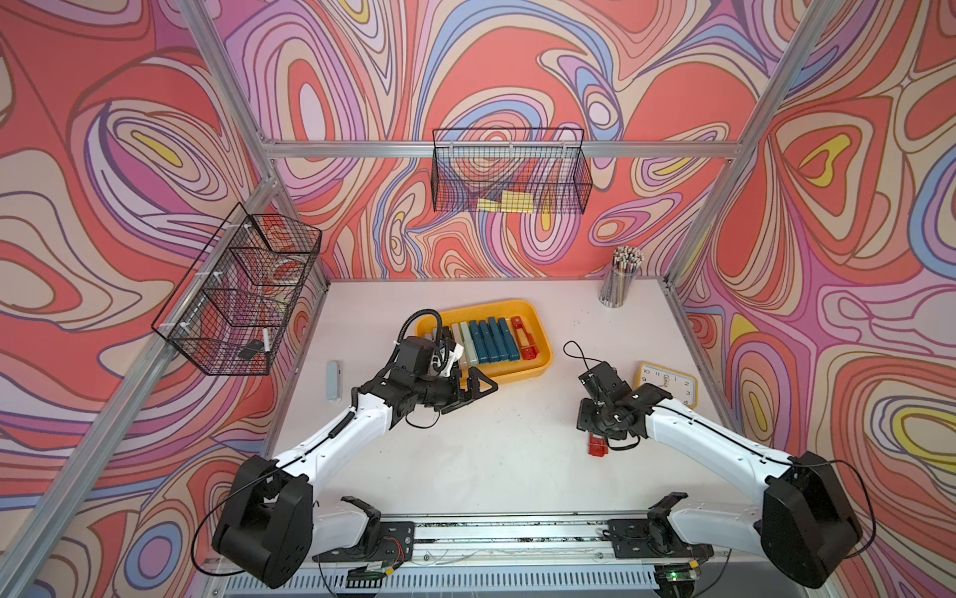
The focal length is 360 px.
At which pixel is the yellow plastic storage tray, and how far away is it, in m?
(534, 314), 1.056 m
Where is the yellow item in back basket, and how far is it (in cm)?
(510, 198), 92.5 cm
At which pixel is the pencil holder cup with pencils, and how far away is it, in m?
(627, 260), 1.026 m
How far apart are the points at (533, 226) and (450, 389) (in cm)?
62.2
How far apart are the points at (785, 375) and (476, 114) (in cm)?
91.8
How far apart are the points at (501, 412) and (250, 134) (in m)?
0.902
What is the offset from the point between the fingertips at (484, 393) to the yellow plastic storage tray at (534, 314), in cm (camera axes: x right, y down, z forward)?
14.7, -17.5, 25.5
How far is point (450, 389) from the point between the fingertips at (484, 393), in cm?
10.2
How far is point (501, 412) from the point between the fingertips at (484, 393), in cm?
16.1
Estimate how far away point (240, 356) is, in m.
0.729
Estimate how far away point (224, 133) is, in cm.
80.1
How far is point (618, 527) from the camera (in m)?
0.759
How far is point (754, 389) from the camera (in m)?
0.898
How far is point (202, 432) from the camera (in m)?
0.739
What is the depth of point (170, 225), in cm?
66.0
